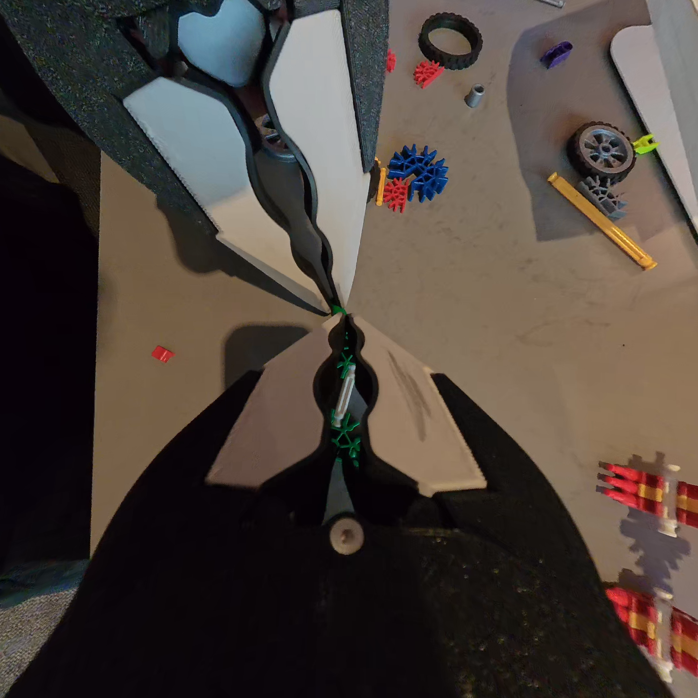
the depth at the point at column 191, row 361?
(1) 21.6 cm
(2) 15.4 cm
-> 2
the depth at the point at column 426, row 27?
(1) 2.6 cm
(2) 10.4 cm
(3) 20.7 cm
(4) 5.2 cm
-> 3
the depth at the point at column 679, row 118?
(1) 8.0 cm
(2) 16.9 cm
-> 2
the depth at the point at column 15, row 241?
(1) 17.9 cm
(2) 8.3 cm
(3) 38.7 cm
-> 1
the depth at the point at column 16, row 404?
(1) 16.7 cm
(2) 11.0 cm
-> 1
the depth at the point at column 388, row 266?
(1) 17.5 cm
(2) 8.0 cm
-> 1
